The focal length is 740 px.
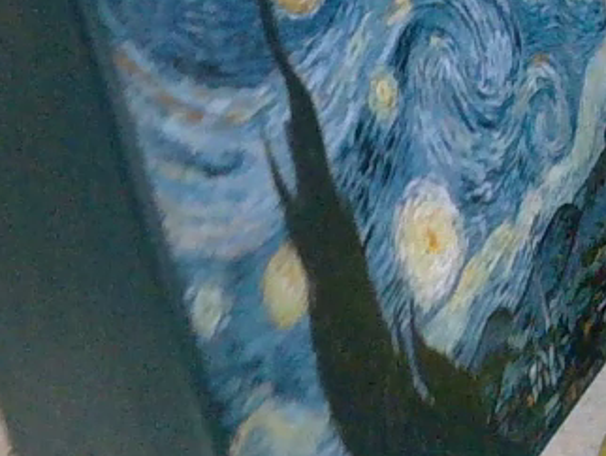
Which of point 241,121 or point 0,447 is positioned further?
point 0,447

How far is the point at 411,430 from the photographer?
0.434 feet

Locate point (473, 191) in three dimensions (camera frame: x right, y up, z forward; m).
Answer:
(0.034, 0.008, 0.152)

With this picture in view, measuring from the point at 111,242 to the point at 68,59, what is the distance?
2.4cm

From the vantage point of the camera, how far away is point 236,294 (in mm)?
101

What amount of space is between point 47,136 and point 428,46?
2.97 inches

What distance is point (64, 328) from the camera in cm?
11.4

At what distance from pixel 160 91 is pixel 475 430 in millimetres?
95

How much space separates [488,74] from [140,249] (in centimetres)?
9.5

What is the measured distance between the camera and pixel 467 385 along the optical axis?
147 mm

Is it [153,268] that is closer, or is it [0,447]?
[153,268]

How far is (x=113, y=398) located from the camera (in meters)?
0.111

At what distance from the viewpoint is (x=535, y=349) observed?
170 millimetres

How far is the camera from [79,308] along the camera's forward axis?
0.108 m

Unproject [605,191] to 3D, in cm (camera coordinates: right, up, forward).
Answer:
(8.1, 1.0, 20.7)

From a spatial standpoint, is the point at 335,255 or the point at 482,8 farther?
the point at 482,8

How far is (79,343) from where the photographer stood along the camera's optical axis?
112 mm

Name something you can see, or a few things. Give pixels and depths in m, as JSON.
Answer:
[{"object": "tin", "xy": [369, 213], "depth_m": 0.125}]
